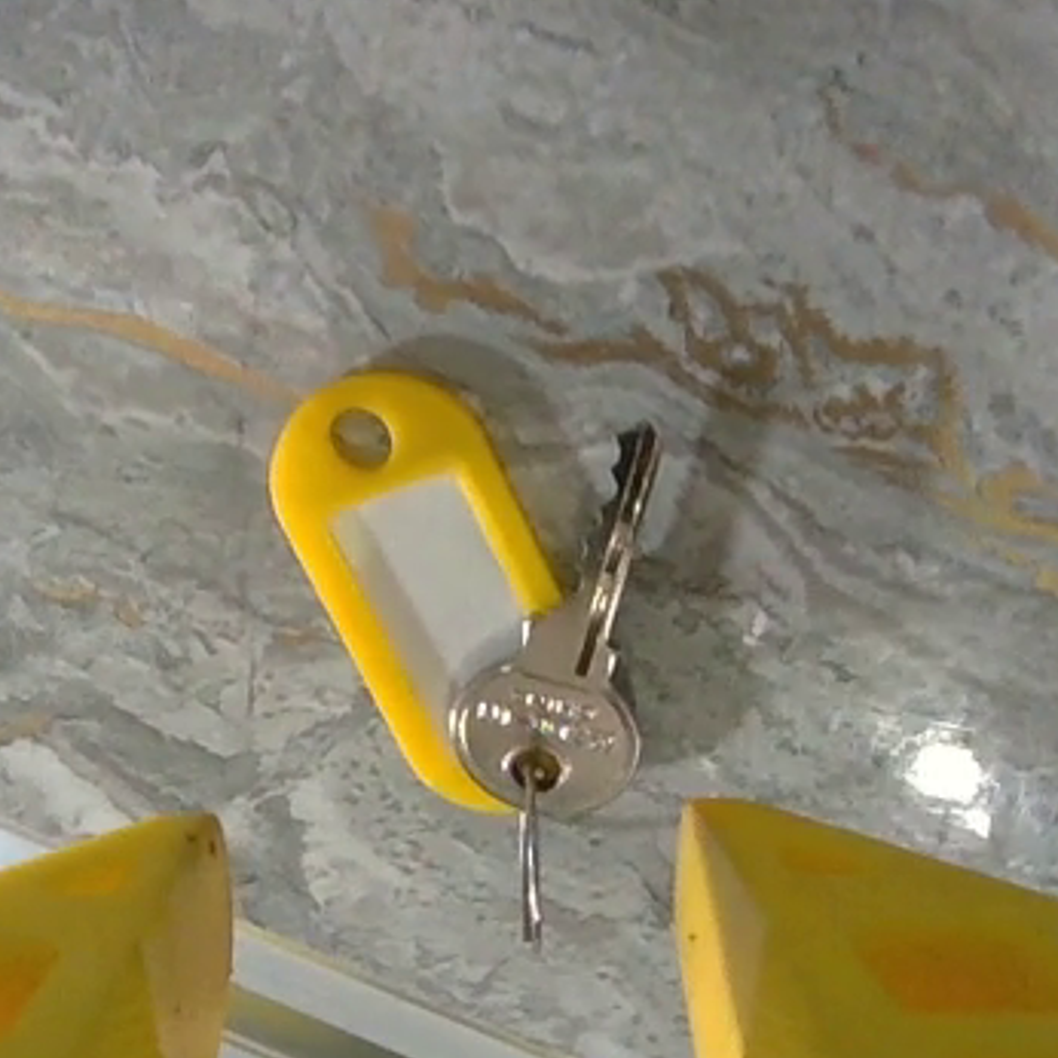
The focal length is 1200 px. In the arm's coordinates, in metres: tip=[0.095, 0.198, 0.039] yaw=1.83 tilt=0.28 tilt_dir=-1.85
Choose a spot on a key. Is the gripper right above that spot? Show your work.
Key: pixel (567, 671)
Spot straight below the gripper: (518, 686)
Offset right in the image ≈ 0.005 m
Offset up in the image ≈ 0.002 m
Image right, in the arm's axes = (cos(yaw), sin(yaw)) = (cos(1.83), sin(1.83)) = (-0.256, 0.967)
Image up, in the arm's axes = (-sin(yaw), cos(yaw)) = (-0.967, -0.256)
Move = offset right × image right + offset up × image up = 0.005 × (-0.256, 0.967) + 0.002 × (-0.967, -0.256) = (-0.003, 0.004) m
Target = tip + move = (0.095, 0.198) + (-0.003, 0.004) = (0.092, 0.202) m
Length of the move = √((-0.003)² + 0.004²) = 0.005 m
Lined up (within 0.02 m)? 0.005 < 0.02, so yes
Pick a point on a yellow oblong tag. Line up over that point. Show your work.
Yellow oblong tag: pixel (402, 579)
Spot straight below the gripper: (518, 686)
Offset right in the image ≈ -0.012 m
Offset up in the image ≈ 0.010 m
Image right, in the arm's axes = (cos(yaw), sin(yaw)) = (cos(1.83), sin(1.83)) = (-0.256, 0.967)
Image up, in the arm's axes = (-sin(yaw), cos(yaw)) = (-0.967, -0.256)
Move = offset right × image right + offset up × image up = -0.012 × (-0.256, 0.967) + 0.010 × (-0.967, -0.256) = (-0.007, -0.014) m
Target = tip + move = (0.095, 0.198) + (-0.007, -0.014) = (0.088, 0.184) m
Length of the move = √((-0.007)² + (-0.014)²) = 0.016 m
Lined up before moving (within 0.02 m)? 0.016 < 0.02, so yes
